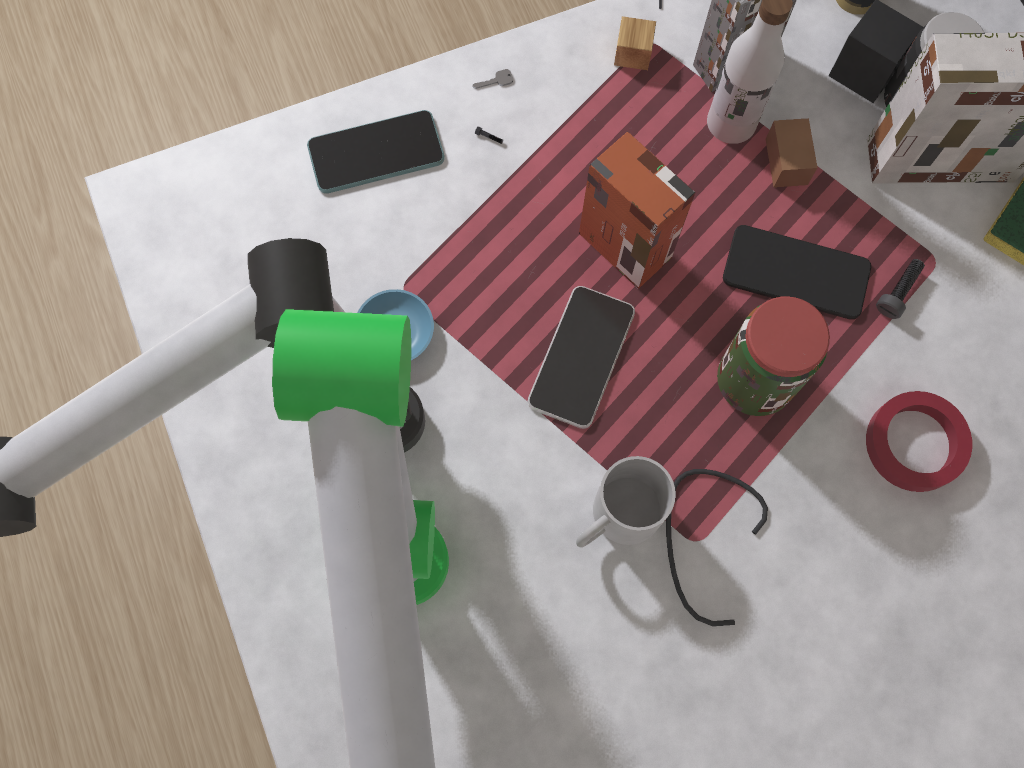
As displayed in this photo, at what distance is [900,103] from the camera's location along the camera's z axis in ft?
3.972

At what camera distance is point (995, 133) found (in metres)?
1.196

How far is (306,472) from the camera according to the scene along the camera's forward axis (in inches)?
47.22

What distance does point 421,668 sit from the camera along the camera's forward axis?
2.336 feet

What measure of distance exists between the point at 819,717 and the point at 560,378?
1.460ft

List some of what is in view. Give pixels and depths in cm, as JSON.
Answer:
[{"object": "jar", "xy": [773, 356], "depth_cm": 108.1}, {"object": "phone", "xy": [375, 151], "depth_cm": 130.4}]

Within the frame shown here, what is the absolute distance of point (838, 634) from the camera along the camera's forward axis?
1154 mm

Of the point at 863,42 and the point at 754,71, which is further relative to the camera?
the point at 863,42

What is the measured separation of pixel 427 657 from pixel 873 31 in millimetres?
863

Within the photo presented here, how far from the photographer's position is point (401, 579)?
0.697 m

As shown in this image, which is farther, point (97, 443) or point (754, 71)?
point (754, 71)

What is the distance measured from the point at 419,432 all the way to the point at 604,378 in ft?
0.701

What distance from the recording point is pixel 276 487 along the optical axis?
1.194 metres

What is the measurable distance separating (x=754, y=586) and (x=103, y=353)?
59.51 inches

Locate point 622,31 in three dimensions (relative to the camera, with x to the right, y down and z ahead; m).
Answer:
(0.132, -0.421, 1.315)

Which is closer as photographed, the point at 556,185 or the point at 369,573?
the point at 369,573

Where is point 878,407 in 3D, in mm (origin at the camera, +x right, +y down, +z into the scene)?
(408, 26, 1226)

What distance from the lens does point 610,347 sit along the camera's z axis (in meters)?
1.235
